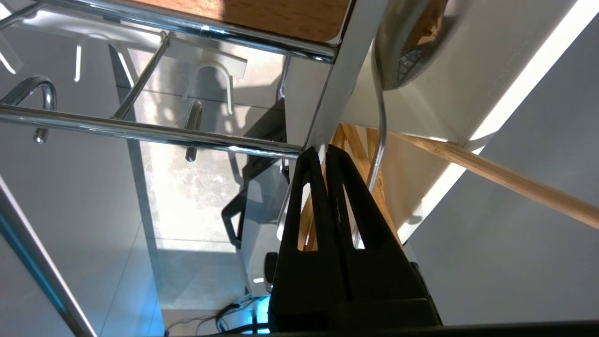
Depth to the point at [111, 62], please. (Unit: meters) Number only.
0.714

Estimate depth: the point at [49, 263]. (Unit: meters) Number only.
0.475

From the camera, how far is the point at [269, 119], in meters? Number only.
0.848

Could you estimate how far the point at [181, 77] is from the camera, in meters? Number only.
0.799

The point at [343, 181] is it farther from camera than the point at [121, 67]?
No.

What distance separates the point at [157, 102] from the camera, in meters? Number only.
0.823

